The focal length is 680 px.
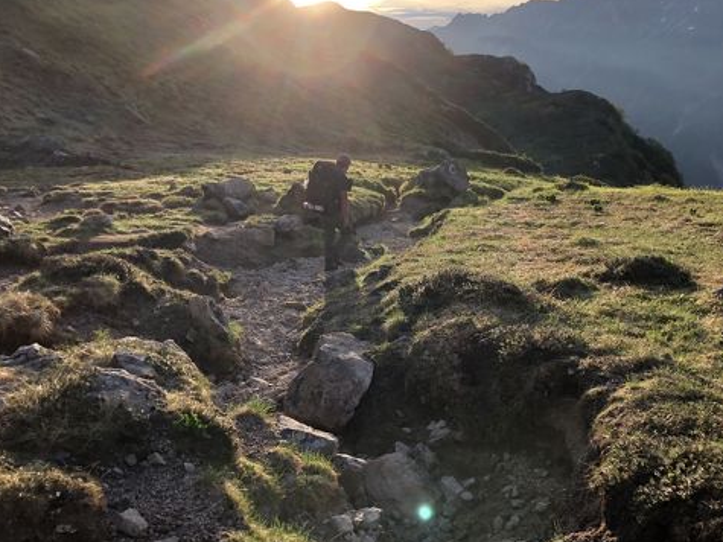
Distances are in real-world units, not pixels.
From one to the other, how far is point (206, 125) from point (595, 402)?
172 ft

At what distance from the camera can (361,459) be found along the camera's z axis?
10.5 m

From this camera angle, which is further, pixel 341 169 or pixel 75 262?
pixel 341 169

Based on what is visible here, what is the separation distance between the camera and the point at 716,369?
10.4 m

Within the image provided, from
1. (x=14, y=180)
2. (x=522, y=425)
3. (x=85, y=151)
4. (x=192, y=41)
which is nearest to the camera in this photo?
(x=522, y=425)

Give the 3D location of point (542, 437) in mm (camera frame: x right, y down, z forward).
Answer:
(2675, 2451, 10115)

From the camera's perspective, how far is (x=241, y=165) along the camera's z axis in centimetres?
4207

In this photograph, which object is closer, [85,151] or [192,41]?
[85,151]

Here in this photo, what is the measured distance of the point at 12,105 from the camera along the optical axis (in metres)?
44.3

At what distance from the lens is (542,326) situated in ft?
40.1

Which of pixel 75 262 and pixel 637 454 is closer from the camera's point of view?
pixel 637 454

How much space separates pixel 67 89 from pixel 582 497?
51955mm

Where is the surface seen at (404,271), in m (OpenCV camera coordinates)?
(1.14, 0.01, 18.16)

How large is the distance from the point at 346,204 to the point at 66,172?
20.2m

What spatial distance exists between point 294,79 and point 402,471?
238ft

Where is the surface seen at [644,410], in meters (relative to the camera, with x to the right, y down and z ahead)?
(3.74, 1.83, 9.02)

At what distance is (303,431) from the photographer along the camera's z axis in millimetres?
10566

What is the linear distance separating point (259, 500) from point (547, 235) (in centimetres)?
1629

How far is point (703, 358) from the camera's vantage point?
10.9 metres

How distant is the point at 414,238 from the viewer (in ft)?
85.7

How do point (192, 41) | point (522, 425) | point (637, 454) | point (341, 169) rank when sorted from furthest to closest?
1. point (192, 41)
2. point (341, 169)
3. point (522, 425)
4. point (637, 454)

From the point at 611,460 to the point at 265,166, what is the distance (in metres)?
35.4

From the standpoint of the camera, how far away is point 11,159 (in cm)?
3675
